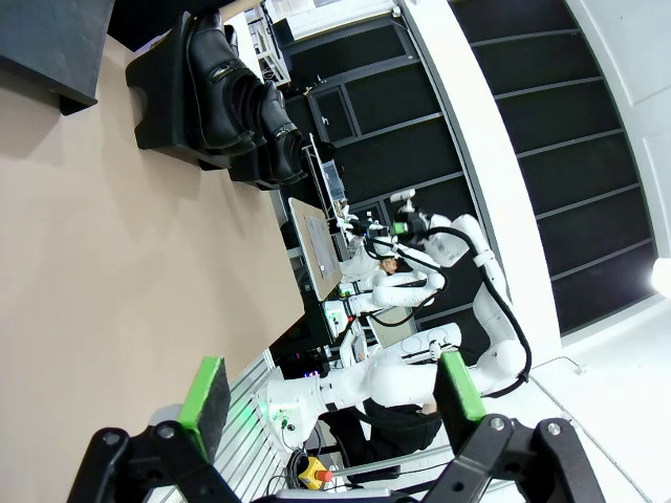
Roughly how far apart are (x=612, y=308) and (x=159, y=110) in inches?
224.01

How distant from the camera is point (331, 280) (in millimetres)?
2574

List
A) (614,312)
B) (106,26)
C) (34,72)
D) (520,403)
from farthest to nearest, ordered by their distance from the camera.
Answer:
(614,312) > (520,403) > (106,26) > (34,72)

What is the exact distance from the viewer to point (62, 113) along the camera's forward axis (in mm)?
340

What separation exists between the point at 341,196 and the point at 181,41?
4.785 meters

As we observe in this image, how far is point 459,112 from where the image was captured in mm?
4488

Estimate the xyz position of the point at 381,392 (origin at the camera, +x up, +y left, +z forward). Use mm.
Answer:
(-339, -118, 911)

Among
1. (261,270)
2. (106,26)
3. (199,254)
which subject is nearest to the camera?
(106,26)

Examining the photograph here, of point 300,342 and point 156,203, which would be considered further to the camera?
point 300,342

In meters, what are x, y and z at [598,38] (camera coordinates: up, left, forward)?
(3.155, -3.792, 3.833)

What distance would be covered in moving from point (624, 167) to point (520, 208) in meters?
1.890

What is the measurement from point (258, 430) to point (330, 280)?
5.428ft

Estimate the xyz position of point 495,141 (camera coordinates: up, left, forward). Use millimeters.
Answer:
(1481, -2062, 4415)

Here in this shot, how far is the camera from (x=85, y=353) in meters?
0.309

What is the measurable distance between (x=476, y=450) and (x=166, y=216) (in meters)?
0.557

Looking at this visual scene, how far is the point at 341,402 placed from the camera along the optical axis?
97.3 centimetres

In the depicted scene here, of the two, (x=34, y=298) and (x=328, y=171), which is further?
(x=328, y=171)

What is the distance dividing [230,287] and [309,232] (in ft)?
5.374

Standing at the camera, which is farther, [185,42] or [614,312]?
[614,312]

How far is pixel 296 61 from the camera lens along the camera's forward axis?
5256 mm

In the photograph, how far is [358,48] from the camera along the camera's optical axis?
5.080 metres

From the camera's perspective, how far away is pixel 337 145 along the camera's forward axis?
520.4 centimetres

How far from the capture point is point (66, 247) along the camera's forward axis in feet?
1.054
